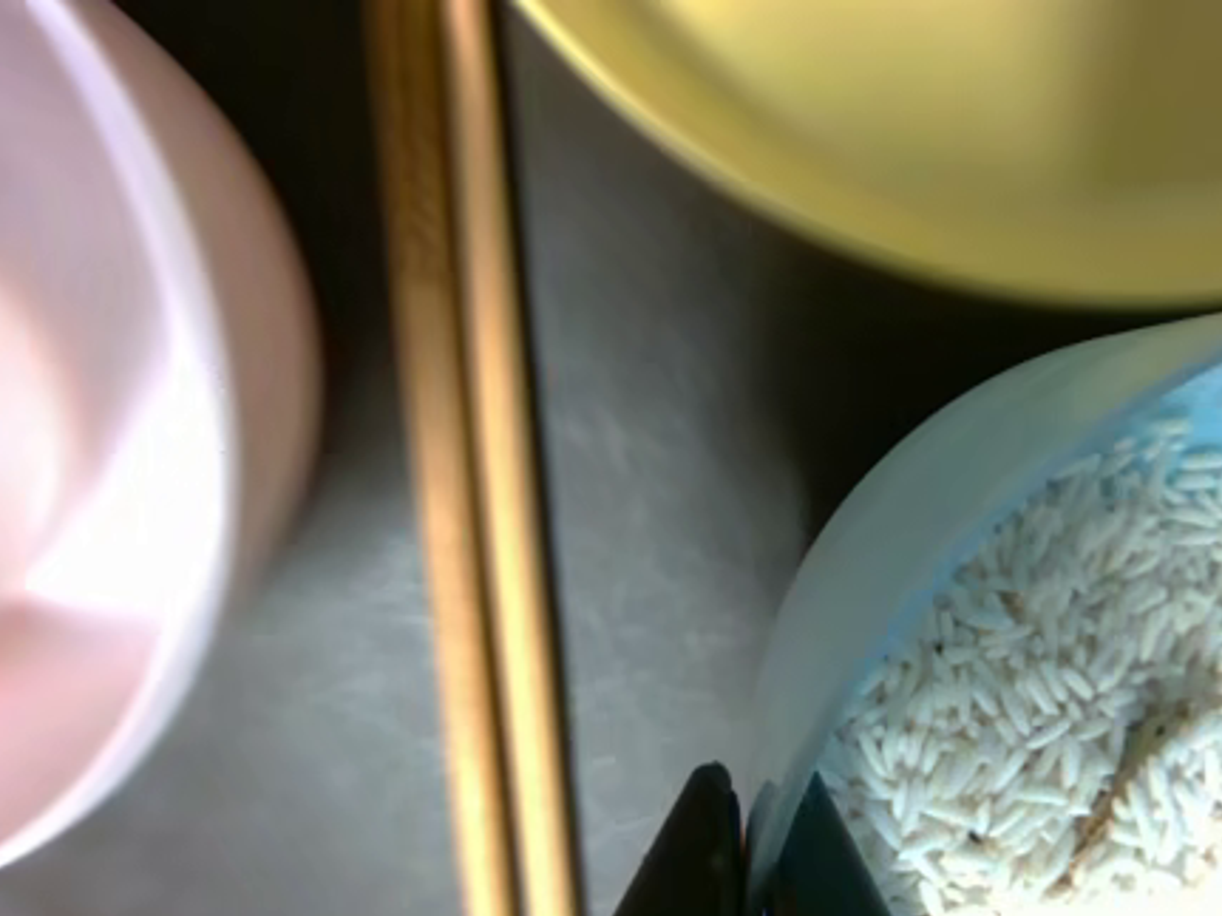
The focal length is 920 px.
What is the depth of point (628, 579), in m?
0.14
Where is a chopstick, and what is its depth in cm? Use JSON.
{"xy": [440, 114], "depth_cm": 12.3}
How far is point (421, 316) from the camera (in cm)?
12.9
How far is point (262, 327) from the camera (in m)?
0.11
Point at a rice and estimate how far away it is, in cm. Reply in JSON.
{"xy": [1112, 750], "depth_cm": 13.3}
